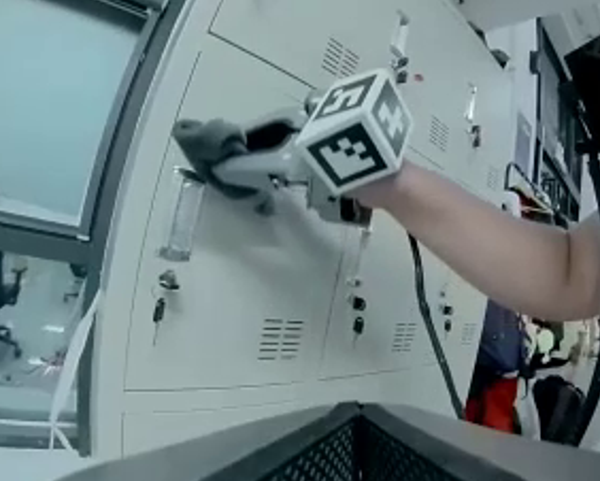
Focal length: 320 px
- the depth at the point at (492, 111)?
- 781 mm.
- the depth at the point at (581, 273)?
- 259 mm.
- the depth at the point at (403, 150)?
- 267 mm.
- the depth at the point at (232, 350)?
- 428 mm.
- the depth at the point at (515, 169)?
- 1410 mm.
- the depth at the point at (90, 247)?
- 925 mm.
